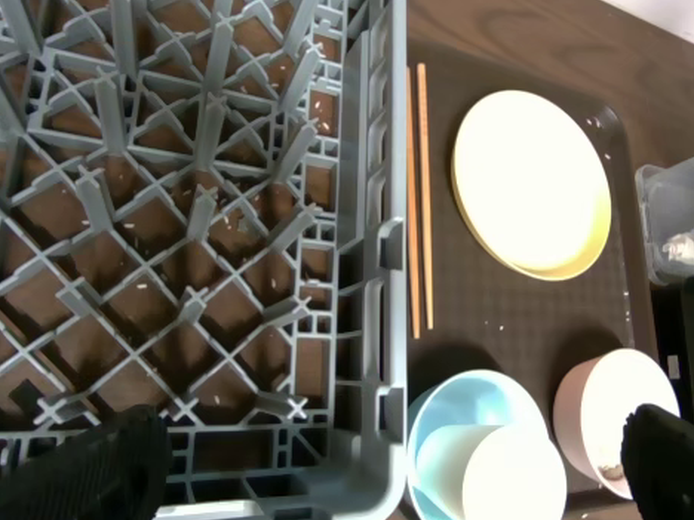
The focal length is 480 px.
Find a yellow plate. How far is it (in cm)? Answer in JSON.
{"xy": [528, 178], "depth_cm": 46.4}
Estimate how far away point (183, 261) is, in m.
0.313
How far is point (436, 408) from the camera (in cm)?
36.1
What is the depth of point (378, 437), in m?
0.267
